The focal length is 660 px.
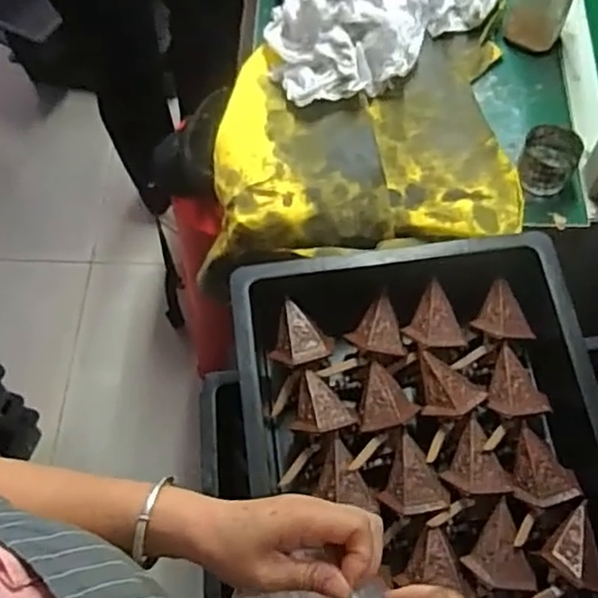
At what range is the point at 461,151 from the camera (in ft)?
2.654

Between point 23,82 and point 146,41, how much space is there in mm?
375

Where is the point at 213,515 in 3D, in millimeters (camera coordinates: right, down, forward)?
(-52, 135, 402)

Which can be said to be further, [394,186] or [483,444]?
[394,186]

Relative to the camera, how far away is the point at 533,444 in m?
0.585

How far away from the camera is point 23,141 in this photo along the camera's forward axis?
1769 millimetres

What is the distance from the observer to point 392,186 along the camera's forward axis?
78.8 centimetres

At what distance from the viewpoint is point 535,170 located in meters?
0.750

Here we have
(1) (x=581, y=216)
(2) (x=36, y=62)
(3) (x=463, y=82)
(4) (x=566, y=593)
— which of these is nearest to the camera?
(4) (x=566, y=593)

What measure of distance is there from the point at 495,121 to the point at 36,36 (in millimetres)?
1227

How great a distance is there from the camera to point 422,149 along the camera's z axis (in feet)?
2.677

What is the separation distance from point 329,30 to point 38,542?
0.686m

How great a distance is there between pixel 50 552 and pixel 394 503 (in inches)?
13.52

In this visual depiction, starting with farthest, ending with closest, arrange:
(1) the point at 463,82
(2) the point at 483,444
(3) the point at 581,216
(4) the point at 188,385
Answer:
1. (4) the point at 188,385
2. (1) the point at 463,82
3. (3) the point at 581,216
4. (2) the point at 483,444

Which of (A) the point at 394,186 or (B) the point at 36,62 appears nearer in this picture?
(A) the point at 394,186

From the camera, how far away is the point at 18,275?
1611 millimetres

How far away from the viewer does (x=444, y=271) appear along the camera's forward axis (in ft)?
2.155

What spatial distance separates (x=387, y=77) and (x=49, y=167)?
1164mm

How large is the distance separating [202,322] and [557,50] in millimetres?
836

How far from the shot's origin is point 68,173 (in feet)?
5.626

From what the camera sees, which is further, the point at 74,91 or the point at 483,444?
the point at 74,91

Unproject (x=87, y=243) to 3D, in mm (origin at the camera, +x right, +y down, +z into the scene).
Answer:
(-501, -125, 1632)

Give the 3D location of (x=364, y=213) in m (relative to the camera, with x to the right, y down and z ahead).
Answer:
(0.075, -0.093, 0.759)
